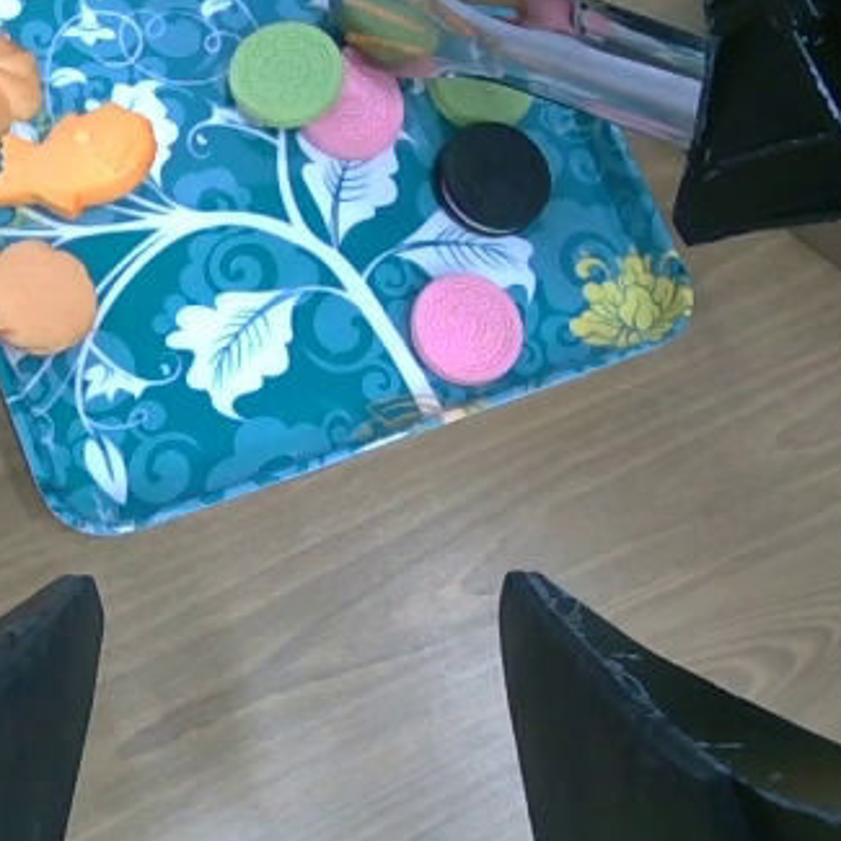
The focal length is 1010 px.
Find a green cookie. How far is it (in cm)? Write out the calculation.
Location: (285, 68)
Edge pixels: (231, 75), (342, 75)
Size in pixels = 342 − 231 = 111 px
True size ≈ 4.2 cm
Depth = focal length × true size ÷ size in pixels = 1010 × 4.2 ÷ 111 = 38.2 cm
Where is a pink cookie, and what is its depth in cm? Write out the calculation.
Location: (464, 327)
Edge pixels: (412, 329), (524, 329)
Size in pixels = 524 − 412 = 112 px
True size ≈ 4.4 cm
Depth = focal length × true size ÷ size in pixels = 1010 × 4.4 ÷ 112 = 39.7 cm
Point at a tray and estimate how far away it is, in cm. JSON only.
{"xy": [262, 270], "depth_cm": 37.7}
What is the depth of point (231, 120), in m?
0.388
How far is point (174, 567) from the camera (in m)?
0.349
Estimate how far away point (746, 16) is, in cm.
25.3
